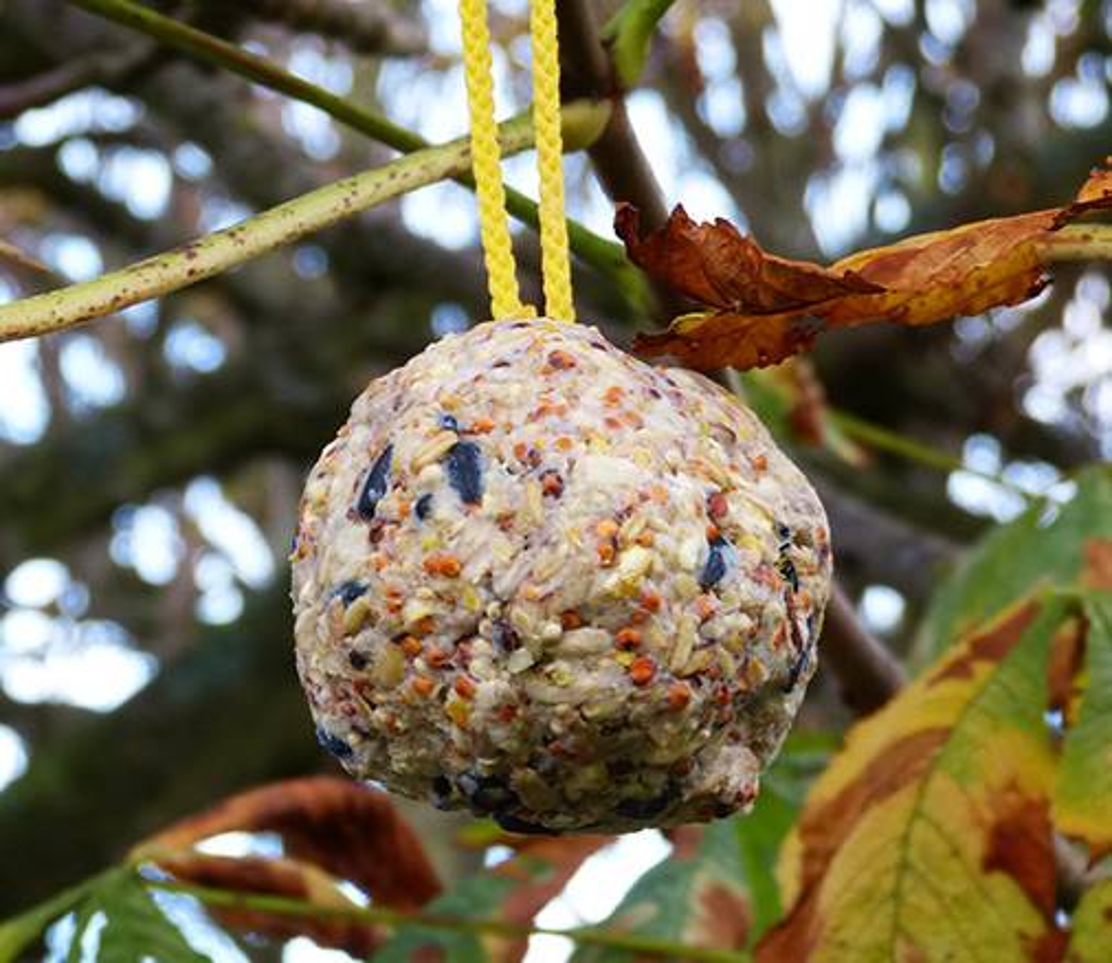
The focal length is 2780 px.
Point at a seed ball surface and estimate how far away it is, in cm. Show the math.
Position in the image: (557, 583)
Edge pixels: (302, 504), (812, 671)
Size in pixels = √((812 − 302)² + (671 − 504)²) = 537 px
True size ≈ 6.8 cm
Depth = focal length × true size ÷ size in pixels = 2780 × 6.8 ÷ 537 = 35.2 cm
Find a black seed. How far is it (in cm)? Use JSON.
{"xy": [374, 484], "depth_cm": 35.4}
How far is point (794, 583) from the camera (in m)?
0.36
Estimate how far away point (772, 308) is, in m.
0.37
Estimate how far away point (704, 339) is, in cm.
37.4
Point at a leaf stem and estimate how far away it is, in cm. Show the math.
Position in the image: (915, 449)
Edge pixels: (827, 416), (1038, 495)
Size in pixels = √((1038 − 827)² + (495 − 416)²) = 225 px
True size ≈ 4.7 cm
Depth = focal length × true size ÷ size in pixels = 2780 × 4.7 ÷ 225 = 58.1 cm
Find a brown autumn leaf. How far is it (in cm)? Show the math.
Position in the image: (324, 834)
Edge pixels: (163, 829), (431, 865)
Size in pixels = √((431 − 163)² + (865 − 829)²) = 270 px
True size ≈ 5.0 cm
Depth = focal length × true size ÷ size in pixels = 2780 × 5.0 ÷ 270 = 51.5 cm
